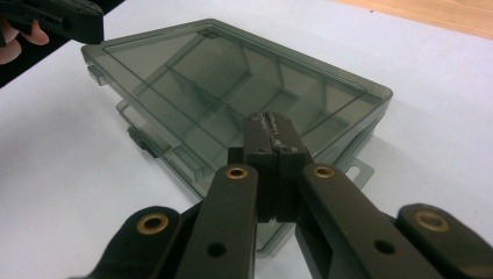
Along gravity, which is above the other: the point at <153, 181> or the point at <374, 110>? the point at <374, 110>
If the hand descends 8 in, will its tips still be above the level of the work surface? no
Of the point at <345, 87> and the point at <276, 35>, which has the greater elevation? the point at <345, 87>
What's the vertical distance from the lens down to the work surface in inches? 7.6 in
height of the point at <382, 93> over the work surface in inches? 1.6 in
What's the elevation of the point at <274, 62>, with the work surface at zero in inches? 1.3 in
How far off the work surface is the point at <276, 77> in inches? 1.0 in
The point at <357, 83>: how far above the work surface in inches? 1.6 in
